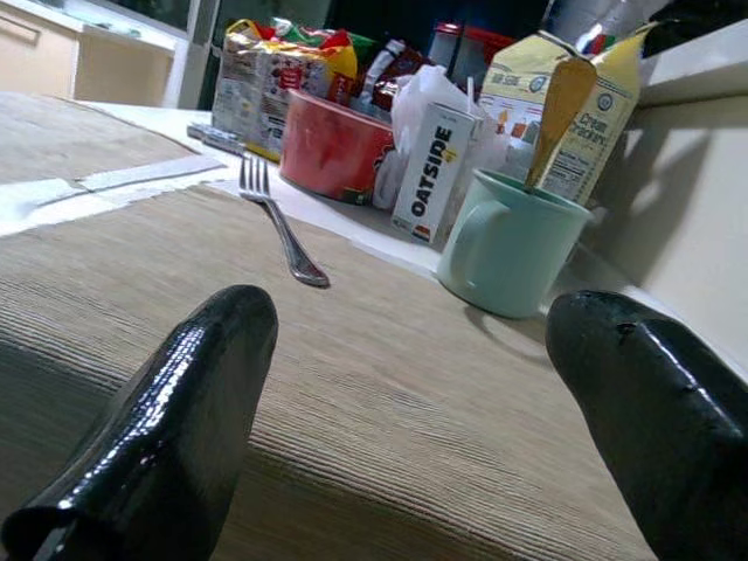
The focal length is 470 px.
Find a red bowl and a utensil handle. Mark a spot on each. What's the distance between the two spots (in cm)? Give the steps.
Red bowl: pixel (336, 146), depth ≈ 44.4 cm
Utensil handle: pixel (302, 268), depth ≈ 26.5 cm
Gap in the image plane ≈ 11.7 cm
Depth gap = 44.4 - 26.5 = 17.9 cm
Total distance = √(gap in the image plane² + depth gap²) = √(11.7² + 17.9²) = 21.4 cm
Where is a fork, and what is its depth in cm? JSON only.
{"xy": [253, 189], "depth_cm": 38.5}
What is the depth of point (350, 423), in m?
0.16
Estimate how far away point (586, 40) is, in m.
0.49
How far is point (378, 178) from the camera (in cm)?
46.5
